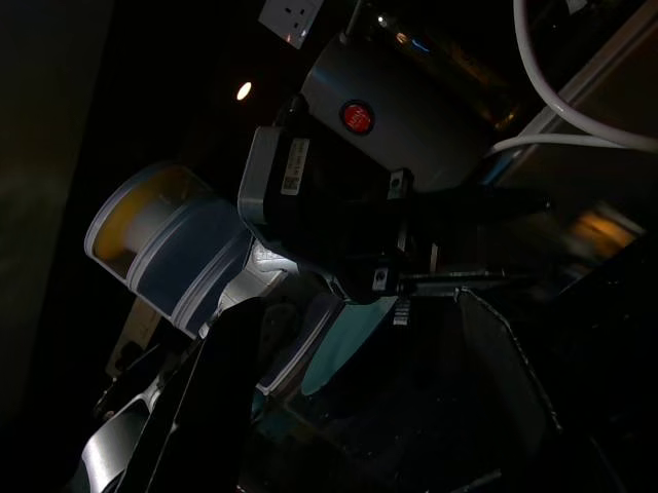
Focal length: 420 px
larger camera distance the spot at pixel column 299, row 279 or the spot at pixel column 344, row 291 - The spot at pixel column 299, row 279
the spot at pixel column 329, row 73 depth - 0.568 metres
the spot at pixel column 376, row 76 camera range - 0.573 metres
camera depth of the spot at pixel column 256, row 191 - 0.171 metres
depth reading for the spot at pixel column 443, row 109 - 0.580 metres
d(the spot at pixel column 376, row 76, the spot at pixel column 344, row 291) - 0.418 metres
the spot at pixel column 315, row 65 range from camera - 0.570 metres
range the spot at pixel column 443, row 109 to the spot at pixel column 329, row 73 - 0.163 metres
